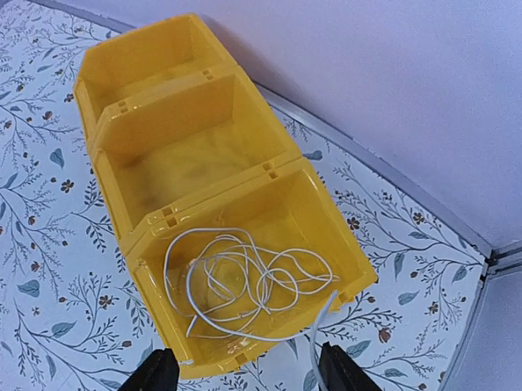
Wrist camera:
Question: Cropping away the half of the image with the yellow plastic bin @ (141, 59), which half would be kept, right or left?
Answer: Right.

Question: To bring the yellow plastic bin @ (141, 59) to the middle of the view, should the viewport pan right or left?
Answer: Left.

